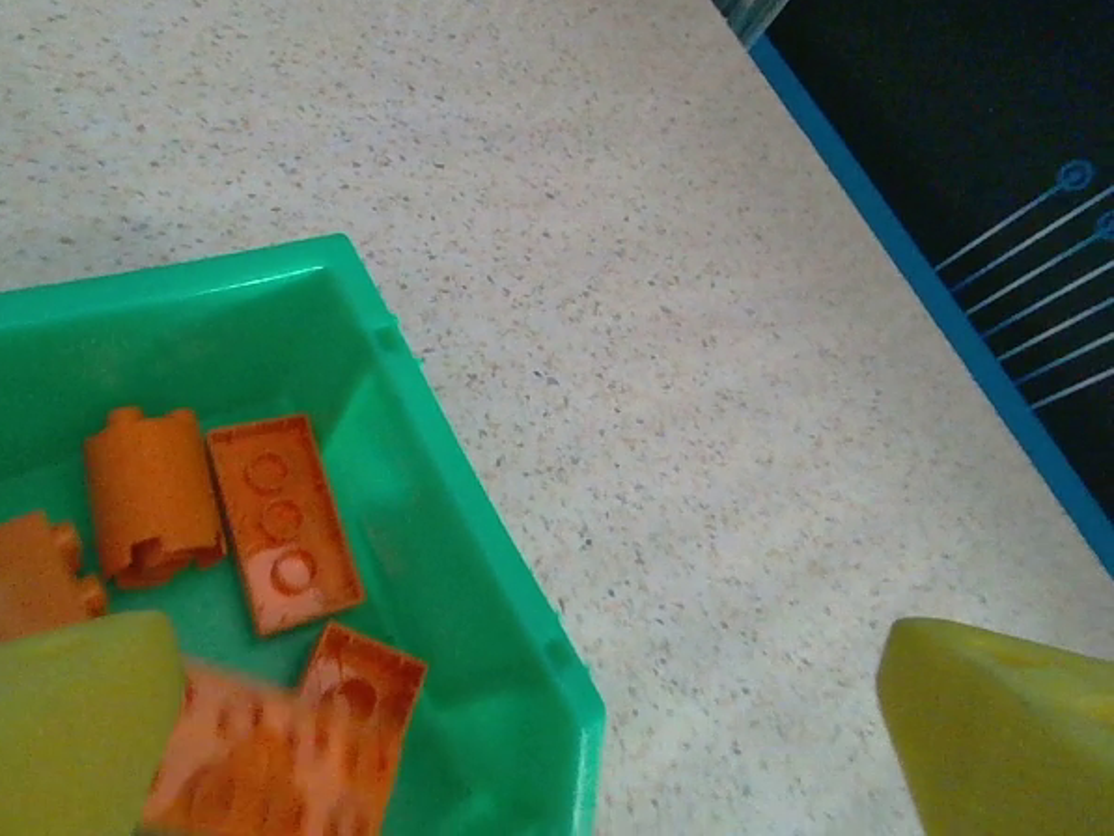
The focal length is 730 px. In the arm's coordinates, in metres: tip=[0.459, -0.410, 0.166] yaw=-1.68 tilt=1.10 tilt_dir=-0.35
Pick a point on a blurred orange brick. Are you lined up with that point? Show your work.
Blurred orange brick: at (275, 752)
Going straight down, the gripper lands at: (334, 744)
Error right in the picture ≈ -0.015 m
Error up in the picture ≈ -0.004 m
Picture right, in the arm's axes = (cos(yaw), sin(yaw)) = (cos(-1.68), sin(-1.68)) = (-0.109, -0.994)
Picture up, in the arm's axes = (-sin(yaw), cos(yaw)) = (0.994, -0.109)
Move = error right × picture right + error up × picture up = -0.015 × (-0.109, -0.994) + (-0.004) × (0.994, -0.109) = (-0.002, 0.015) m
Goal = tip + move = (0.459, -0.410) + (-0.002, 0.015) = (0.457, -0.395) m
Distance to move = √((-0.002)² + 0.015²) = 0.015 m
Lined up (within 0.02 m)? 0.015 < 0.02, so yes
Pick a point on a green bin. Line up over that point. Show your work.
Green bin: at (461, 557)
Going straight down, the gripper lands at: (334, 744)
Error right in the picture ≈ 0.018 m
Error up in the picture ≈ 0.040 m
Picture right, in the arm's axes = (cos(yaw), sin(yaw)) = (cos(-1.68), sin(-1.68)) = (-0.109, -0.994)
Picture up, in the arm's axes = (-sin(yaw), cos(yaw)) = (0.994, -0.109)
Move = error right × picture right + error up × picture up = 0.018 × (-0.109, -0.994) + 0.040 × (0.994, -0.109) = (0.038, -0.022) m
Goal = tip + move = (0.459, -0.410) + (0.038, -0.022) = (0.497, -0.432) m
Distance to move = √(0.038² + (-0.022)²) = 0.044 m
Already lined up (within 0.02 m)? 0.044 ≥ 0.02, so no
